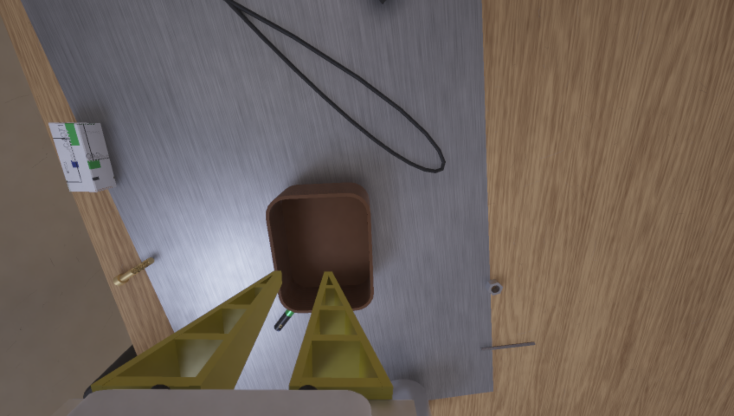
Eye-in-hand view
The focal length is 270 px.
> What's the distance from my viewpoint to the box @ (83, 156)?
Roughly 26.1 cm from the viewpoint.
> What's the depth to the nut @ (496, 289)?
About 33.7 cm.
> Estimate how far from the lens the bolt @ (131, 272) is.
Approximately 31.5 cm.
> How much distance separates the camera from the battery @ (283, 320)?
Estimated at 33.7 cm.
